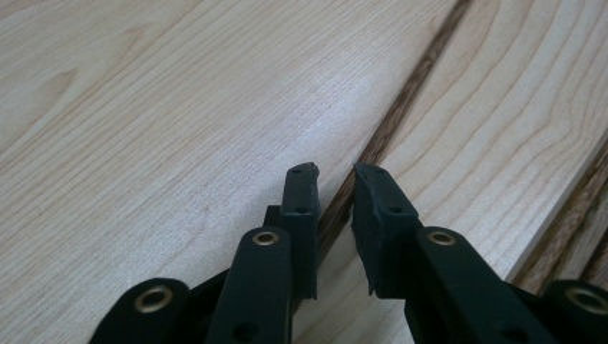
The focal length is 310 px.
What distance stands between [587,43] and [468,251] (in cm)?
13.7

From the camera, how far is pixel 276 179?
116 millimetres

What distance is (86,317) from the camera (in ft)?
0.326

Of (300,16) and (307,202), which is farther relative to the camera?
(300,16)

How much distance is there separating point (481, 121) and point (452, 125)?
1.2 centimetres

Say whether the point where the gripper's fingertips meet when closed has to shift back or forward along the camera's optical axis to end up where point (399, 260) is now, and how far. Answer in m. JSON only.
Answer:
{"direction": "back", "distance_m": 0.037}

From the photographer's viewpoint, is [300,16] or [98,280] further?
[300,16]

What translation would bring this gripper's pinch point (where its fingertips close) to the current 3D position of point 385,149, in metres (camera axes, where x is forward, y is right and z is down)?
(0.007, 0.021, -0.015)

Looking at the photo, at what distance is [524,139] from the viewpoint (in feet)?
0.396

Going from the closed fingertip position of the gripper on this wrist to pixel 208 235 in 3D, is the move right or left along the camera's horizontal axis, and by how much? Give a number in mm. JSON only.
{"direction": "left", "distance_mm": 44}

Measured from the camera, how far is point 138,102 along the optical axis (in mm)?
128

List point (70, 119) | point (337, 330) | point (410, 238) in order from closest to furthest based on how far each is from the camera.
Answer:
point (410, 238)
point (337, 330)
point (70, 119)

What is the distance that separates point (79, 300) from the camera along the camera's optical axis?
101 millimetres

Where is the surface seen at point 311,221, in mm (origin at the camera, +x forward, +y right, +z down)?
(73, 2, 12)

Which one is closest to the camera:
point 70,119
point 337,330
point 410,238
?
point 410,238

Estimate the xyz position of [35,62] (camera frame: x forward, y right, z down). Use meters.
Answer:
(0.136, -0.118, -0.048)

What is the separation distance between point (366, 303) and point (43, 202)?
12.1 cm

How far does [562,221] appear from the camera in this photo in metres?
0.107

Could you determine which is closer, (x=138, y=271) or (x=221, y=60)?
(x=138, y=271)

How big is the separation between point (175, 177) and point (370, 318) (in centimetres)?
8.5

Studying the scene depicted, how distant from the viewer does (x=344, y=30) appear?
142 mm

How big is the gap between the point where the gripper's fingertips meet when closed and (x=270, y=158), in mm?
27

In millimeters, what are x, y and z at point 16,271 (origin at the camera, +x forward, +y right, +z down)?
(104, -97, 34)

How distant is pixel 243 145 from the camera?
4.77 inches

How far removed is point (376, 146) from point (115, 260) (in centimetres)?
10.2

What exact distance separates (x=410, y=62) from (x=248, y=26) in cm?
7.5

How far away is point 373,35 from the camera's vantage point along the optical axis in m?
0.141
